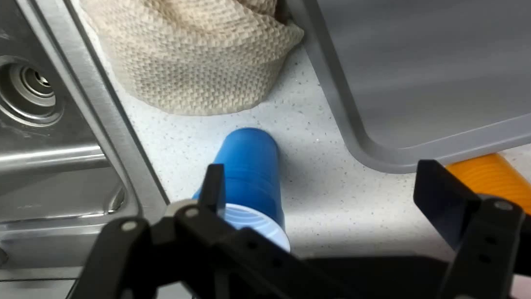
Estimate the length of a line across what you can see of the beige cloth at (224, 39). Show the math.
Actual span ~ 14.0 cm
Edges: (101, 39), (300, 39)
Span in the image = 300 - 101 = 199 px
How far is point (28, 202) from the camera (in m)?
0.515
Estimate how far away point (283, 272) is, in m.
0.080
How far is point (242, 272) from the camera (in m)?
0.086
